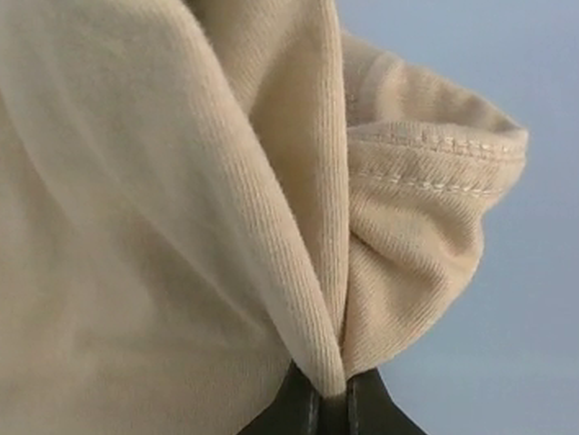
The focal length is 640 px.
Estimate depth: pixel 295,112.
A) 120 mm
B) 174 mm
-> A)
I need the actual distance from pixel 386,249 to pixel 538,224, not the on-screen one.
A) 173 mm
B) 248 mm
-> B)
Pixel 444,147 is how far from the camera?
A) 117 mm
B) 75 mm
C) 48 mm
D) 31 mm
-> A)
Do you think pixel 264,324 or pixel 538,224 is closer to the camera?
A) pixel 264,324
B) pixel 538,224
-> A)
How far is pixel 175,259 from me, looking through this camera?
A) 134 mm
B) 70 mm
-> A)
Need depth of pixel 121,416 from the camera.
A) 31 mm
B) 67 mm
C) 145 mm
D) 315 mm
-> C)
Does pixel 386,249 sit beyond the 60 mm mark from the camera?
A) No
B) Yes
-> B)
